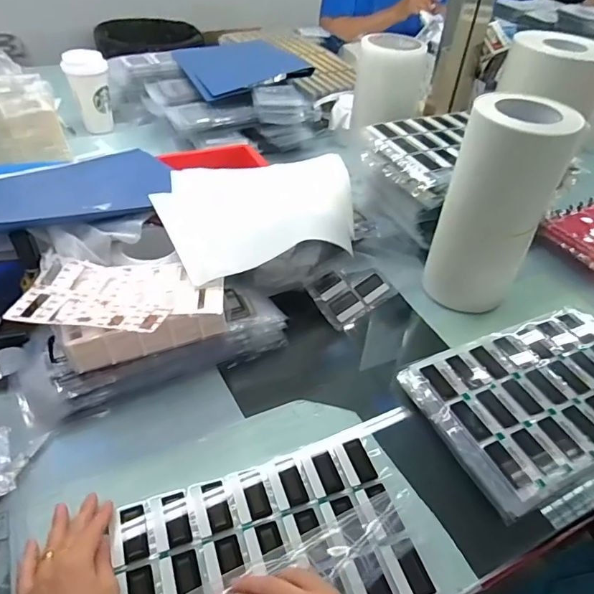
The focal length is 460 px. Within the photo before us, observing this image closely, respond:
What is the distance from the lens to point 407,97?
0.902 m

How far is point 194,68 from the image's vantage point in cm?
110.1

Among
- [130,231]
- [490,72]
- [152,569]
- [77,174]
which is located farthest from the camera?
[490,72]

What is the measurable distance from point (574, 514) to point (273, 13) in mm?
2687

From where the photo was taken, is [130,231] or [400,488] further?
[130,231]

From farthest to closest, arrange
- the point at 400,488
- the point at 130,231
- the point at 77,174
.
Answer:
the point at 77,174
the point at 130,231
the point at 400,488

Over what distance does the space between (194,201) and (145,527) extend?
0.440m

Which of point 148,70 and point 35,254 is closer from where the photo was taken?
point 35,254

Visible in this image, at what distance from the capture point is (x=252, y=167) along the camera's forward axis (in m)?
0.844

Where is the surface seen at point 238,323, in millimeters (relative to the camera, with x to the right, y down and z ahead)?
(-75, 37, 600)

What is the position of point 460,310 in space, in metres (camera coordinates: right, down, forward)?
(0.258, 0.024, 0.713)

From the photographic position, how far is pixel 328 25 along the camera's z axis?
1.795 meters

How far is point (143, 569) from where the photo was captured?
415mm

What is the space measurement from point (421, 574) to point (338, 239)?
1.412 ft

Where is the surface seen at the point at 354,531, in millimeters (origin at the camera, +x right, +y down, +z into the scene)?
(59, 242, 451)

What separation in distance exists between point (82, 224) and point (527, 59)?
2.788ft

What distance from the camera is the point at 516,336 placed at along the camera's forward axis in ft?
2.057

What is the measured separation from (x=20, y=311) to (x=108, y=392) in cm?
13.3

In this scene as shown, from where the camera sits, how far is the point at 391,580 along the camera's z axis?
415mm

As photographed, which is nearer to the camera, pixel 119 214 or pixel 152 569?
pixel 152 569

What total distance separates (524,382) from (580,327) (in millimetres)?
154

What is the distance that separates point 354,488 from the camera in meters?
0.483

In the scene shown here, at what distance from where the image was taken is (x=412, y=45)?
89.3 cm
